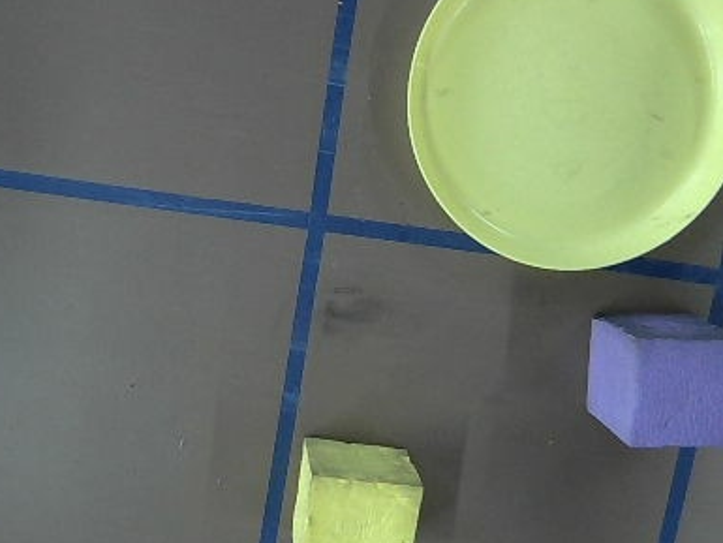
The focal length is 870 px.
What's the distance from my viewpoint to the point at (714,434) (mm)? 463
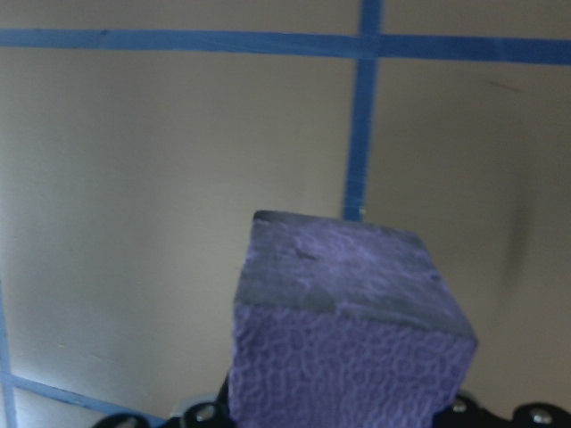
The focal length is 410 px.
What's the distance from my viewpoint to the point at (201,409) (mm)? 114
